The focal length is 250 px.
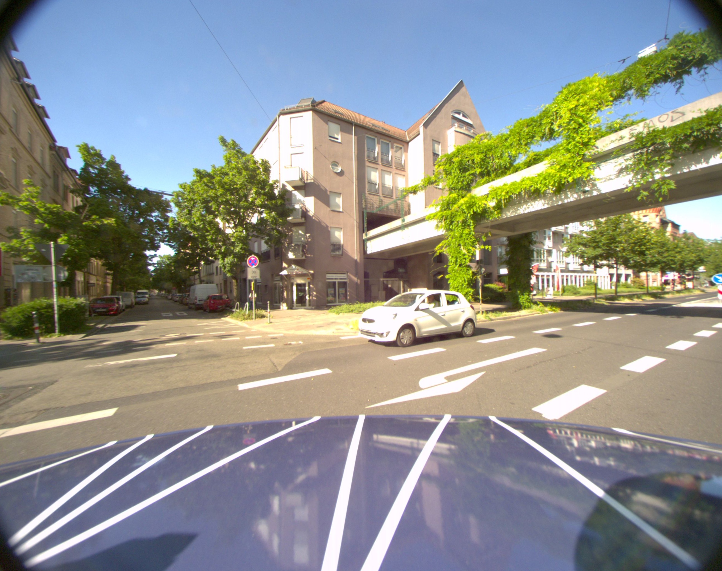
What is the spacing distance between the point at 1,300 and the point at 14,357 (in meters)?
14.5

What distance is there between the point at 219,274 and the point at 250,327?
110ft

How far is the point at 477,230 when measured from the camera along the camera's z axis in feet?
40.8

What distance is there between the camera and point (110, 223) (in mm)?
12995

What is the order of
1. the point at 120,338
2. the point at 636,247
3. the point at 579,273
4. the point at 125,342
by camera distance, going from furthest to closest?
1. the point at 579,273
2. the point at 636,247
3. the point at 120,338
4. the point at 125,342

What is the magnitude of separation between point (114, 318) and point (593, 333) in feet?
90.1

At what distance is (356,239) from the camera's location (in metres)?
20.9

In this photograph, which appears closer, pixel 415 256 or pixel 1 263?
pixel 1 263

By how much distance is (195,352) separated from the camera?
688cm

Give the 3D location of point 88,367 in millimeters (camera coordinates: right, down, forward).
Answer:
(-6106, 1768, 5647)

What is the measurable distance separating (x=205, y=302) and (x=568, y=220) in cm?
2496

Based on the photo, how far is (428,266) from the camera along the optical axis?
2239cm

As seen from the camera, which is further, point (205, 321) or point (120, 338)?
point (205, 321)

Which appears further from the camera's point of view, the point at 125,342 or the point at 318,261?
the point at 318,261

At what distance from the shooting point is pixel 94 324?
45.7 ft

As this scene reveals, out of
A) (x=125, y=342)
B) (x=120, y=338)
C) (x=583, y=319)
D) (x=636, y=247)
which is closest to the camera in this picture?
(x=125, y=342)

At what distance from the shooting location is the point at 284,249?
19.6 metres

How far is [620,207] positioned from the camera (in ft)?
35.2

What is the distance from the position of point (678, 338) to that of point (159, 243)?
42162 mm

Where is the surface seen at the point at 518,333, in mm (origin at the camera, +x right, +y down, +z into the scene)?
(5815, 1691, 9451)

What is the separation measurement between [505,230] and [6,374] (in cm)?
1832

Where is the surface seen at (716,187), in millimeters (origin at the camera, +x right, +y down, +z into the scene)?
(12081, -3434, 8645)

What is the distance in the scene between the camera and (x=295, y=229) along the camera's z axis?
64.0ft
